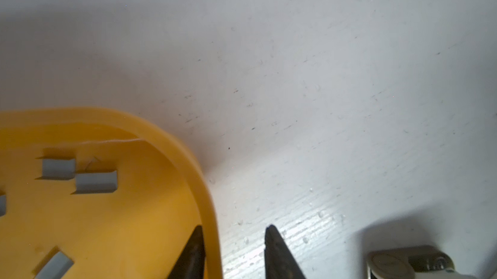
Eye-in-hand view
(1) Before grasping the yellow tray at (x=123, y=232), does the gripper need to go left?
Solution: Yep.
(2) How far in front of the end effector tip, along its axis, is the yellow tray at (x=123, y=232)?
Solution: 2.8 cm.
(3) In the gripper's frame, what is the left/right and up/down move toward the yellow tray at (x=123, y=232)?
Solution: 7.3 cm to the left, then 3.5 cm down.
